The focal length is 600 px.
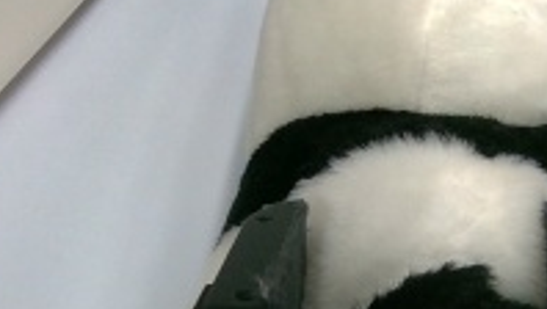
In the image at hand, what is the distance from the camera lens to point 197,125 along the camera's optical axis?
0.275 metres

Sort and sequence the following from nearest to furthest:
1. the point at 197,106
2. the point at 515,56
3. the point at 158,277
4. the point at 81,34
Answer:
the point at 515,56 < the point at 158,277 < the point at 197,106 < the point at 81,34

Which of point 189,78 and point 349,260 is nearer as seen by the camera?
point 349,260

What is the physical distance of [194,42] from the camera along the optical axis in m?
0.297

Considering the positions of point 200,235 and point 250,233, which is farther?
point 200,235

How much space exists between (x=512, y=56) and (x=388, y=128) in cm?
4.5

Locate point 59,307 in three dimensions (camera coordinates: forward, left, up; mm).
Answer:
(243, 82, -60)

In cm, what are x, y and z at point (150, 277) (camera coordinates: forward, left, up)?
(24.4, 4.8, -4.9)

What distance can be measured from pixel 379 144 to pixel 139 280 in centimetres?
14.8

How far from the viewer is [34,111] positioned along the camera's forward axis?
289 mm

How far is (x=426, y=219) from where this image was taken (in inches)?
4.17

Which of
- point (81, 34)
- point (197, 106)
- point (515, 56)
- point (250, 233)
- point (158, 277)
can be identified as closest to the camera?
point (250, 233)

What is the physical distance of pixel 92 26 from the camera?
309mm

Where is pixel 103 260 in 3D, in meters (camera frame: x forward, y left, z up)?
(0.250, 0.067, -0.043)

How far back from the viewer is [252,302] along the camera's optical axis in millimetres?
73

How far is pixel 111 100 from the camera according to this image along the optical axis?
287mm

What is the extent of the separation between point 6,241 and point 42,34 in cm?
9.7

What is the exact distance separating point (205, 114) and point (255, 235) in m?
0.189

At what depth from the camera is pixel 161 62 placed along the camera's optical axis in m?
0.294

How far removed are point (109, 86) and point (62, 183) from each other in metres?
0.050

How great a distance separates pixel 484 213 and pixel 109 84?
225 mm

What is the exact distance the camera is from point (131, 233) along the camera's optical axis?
0.836 feet

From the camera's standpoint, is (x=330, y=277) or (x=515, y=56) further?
(x=515, y=56)
